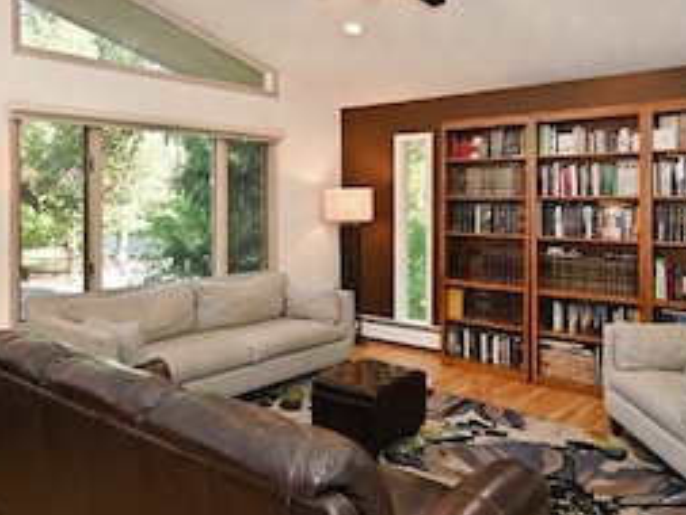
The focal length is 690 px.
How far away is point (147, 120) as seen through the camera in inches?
193

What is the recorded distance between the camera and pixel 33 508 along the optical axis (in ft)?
7.09

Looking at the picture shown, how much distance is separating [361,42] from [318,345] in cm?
230

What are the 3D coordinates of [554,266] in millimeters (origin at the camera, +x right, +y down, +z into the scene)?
(1598, 92, 5444)

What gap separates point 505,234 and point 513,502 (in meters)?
4.11

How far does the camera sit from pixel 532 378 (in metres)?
5.35

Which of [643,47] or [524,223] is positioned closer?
[643,47]

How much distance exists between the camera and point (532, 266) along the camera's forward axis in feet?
17.9

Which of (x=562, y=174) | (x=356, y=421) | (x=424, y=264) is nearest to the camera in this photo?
(x=356, y=421)

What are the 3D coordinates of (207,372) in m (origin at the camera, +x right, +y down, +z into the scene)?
(-0.85, 0.72, 4.15)

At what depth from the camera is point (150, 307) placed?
4.43 meters

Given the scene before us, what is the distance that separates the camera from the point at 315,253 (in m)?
6.54

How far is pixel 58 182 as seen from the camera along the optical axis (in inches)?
178

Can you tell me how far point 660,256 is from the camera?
197 inches

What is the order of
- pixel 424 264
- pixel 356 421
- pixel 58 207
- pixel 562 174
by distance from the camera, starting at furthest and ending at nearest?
pixel 424 264
pixel 562 174
pixel 58 207
pixel 356 421

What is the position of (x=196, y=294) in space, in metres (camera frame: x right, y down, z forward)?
(-1.07, 0.28, 4.86)

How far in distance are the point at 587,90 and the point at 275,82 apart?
8.23 ft

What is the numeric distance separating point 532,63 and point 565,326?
1954mm

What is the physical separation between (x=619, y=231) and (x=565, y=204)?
463 millimetres

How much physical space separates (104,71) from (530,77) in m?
3.11

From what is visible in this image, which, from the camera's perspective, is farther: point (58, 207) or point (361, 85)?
point (361, 85)

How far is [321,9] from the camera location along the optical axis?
4.85 meters

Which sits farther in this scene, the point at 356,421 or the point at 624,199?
the point at 624,199
